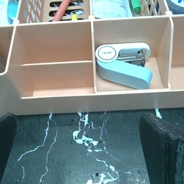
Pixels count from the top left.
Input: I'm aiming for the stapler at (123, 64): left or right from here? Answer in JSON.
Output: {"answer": "right"}
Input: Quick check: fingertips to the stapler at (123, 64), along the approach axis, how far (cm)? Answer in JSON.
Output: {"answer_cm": 8.8}
